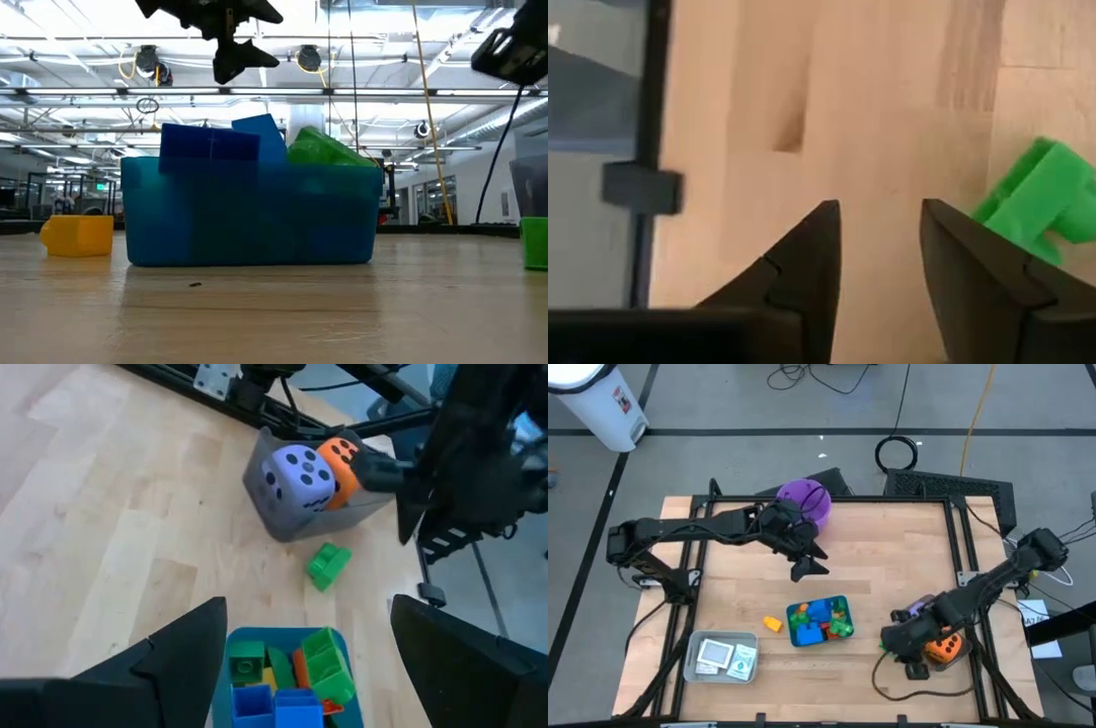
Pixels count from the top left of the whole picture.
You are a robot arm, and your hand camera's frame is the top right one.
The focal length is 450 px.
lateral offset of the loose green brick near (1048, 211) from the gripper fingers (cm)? About 7.3 cm right, I think.
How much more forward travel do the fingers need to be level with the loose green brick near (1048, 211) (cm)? Looks like 5.8 cm.
